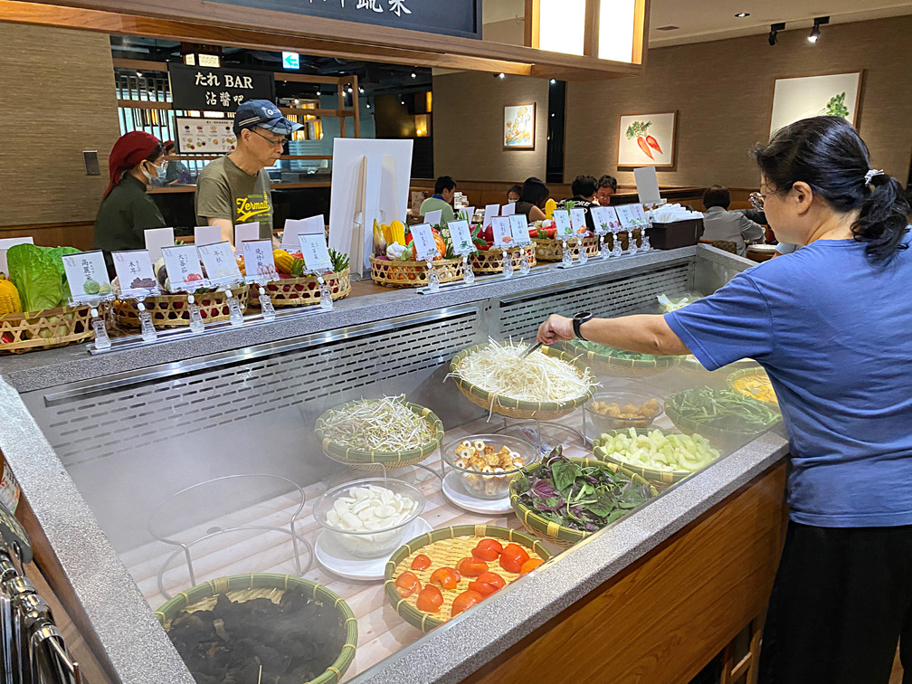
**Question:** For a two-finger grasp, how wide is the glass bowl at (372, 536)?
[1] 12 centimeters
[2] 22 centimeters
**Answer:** 2

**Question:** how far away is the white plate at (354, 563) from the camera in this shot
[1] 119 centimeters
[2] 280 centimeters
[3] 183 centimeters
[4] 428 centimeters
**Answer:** 3

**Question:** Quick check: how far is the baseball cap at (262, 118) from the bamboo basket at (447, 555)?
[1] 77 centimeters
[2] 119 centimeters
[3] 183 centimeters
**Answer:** 3

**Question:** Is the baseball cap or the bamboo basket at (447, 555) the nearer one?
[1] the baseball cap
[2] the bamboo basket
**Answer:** 2

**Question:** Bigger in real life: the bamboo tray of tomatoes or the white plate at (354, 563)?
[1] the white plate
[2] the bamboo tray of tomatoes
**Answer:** 2

